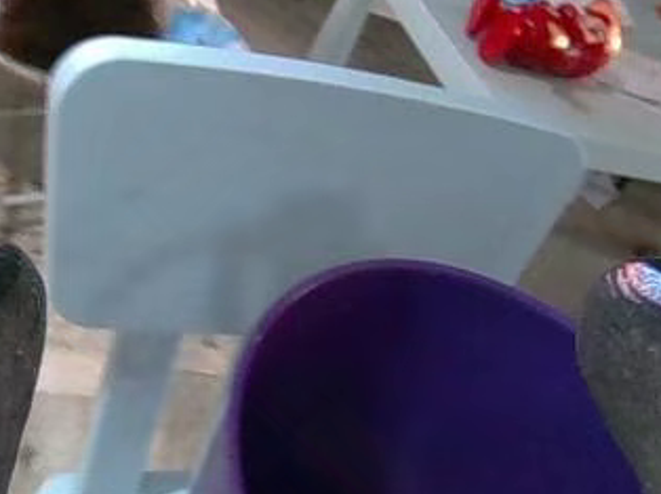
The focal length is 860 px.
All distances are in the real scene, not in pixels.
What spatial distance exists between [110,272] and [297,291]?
0.494 feet

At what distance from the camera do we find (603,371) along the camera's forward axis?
104 millimetres

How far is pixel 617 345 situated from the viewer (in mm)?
100

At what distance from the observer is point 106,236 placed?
0.493 metres

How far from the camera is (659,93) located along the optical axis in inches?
46.56

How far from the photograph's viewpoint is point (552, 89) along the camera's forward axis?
1.059 metres

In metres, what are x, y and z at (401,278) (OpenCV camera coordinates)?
(0.037, 0.017, 0.468)

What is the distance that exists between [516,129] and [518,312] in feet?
0.438

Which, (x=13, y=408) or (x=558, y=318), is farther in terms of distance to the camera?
(x=558, y=318)

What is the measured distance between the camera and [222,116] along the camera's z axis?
47.1cm

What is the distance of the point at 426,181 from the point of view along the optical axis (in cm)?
55.5

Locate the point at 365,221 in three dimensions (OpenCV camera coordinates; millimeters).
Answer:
(21, -17, 557)

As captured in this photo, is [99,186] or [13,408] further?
[99,186]

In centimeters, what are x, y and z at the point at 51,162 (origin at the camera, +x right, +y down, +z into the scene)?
(-15.3, -4.6, 45.5)

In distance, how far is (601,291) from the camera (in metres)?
0.107

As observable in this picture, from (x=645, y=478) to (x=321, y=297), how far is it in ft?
1.131

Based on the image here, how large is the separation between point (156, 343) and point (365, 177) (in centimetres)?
17.6

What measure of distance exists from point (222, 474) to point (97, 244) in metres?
0.204

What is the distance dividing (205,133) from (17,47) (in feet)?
1.773

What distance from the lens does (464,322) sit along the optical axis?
49.8cm
